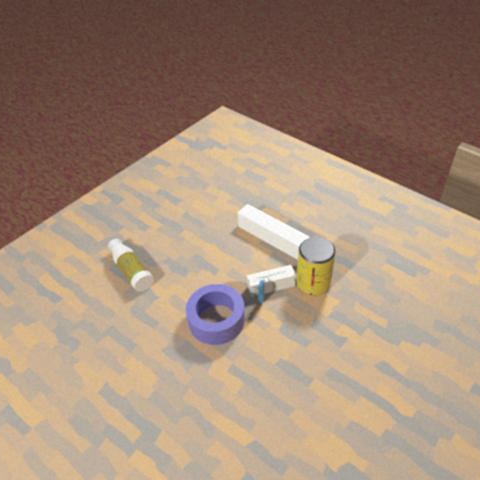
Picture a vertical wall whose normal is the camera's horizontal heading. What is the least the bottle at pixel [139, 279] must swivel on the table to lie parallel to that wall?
about 55°
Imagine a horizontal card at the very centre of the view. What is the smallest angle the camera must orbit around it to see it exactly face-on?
about 43°
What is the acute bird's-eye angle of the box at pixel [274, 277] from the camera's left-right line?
about 15°
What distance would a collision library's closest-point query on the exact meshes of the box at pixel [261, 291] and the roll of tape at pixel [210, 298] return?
about 3.8 cm
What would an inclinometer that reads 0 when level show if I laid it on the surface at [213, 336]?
about 89°
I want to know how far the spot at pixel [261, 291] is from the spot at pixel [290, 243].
about 14.9 cm
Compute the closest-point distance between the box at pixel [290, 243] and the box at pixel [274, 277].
about 4.9 cm
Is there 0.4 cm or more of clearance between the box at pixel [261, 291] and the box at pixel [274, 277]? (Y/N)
Y
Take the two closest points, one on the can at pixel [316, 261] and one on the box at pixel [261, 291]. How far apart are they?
about 7.7 cm
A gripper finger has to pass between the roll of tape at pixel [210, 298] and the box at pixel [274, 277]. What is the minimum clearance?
about 3.4 cm
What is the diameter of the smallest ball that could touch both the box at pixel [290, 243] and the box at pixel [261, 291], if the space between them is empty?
about 13.0 cm
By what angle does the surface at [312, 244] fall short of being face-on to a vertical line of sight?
about 0°
